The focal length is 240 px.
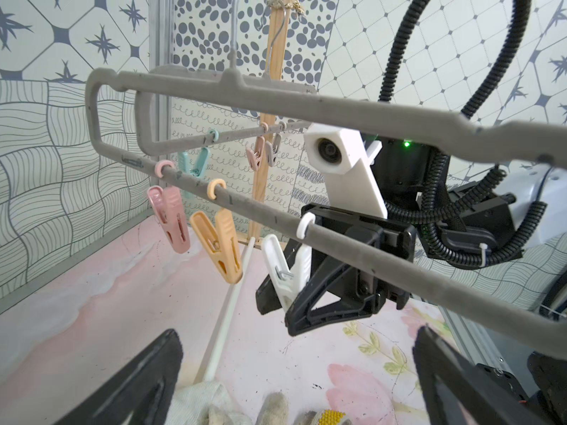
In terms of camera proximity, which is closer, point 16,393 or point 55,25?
point 16,393

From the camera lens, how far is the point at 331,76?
0.467 metres

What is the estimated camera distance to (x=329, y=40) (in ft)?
1.452

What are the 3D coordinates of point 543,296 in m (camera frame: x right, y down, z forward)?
(0.657, 0.198, 0.567)

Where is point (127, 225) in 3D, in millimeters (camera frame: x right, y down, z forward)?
(-351, 25, 562)

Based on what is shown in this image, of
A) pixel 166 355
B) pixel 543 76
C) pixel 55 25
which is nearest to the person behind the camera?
pixel 166 355

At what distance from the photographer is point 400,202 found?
22.7 centimetres

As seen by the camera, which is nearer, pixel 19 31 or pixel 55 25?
pixel 19 31

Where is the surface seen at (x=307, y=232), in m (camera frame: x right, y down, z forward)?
(0.013, 0.010, 0.126)

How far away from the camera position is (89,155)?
0.434m

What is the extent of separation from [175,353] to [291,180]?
497 millimetres

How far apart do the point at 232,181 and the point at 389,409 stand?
1.682 ft

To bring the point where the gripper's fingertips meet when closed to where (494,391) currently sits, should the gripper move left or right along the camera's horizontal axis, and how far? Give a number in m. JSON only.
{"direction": "right", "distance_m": 0.050}

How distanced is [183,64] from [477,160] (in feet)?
1.987

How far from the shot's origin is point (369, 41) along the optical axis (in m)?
0.429

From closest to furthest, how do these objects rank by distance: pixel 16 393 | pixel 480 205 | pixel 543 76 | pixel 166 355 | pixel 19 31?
pixel 166 355 → pixel 480 205 → pixel 16 393 → pixel 19 31 → pixel 543 76

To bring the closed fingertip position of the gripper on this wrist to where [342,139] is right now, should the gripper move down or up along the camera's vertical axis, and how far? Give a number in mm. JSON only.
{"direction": "up", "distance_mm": 91}

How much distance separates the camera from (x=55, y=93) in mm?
357

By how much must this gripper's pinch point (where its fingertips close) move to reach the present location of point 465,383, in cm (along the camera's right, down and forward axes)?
(4.6, -0.2, -3.0)

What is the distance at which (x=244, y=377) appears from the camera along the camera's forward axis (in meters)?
0.330

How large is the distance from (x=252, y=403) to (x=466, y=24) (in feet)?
2.119

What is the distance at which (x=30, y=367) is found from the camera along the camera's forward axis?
294 millimetres

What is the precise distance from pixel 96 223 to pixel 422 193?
57.1 centimetres

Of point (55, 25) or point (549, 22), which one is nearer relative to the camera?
point (55, 25)

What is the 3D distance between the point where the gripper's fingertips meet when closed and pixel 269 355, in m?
0.308

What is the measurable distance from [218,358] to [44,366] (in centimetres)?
19.4

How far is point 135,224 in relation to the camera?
57.1 cm
